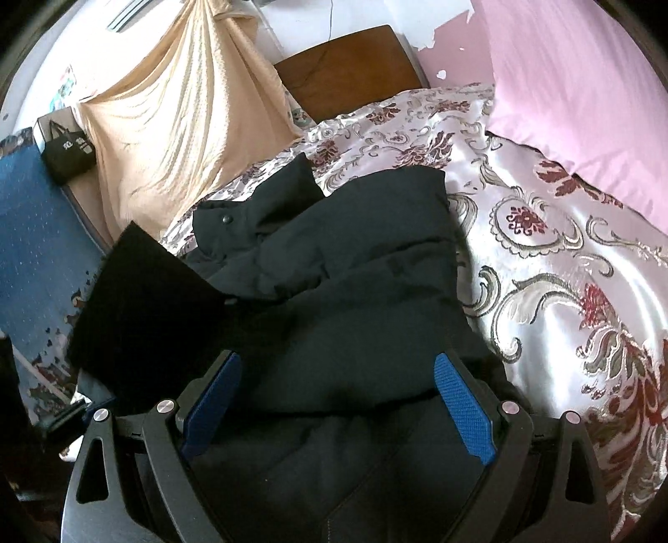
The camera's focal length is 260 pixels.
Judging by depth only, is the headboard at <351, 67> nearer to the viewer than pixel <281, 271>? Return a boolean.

false

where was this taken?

in a bedroom, at a bed

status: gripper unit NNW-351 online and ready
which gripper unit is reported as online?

NNW-351

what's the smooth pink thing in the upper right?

looks like a pillow

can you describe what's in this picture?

a gripper with blue pads is in front of a black padded garment lying on a shiny floral bedspread, with a pink pillow and a draped peach cloth nearby.

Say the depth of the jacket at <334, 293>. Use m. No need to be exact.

0.18 meters

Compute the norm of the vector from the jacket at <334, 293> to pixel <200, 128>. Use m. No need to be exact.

1.23 meters

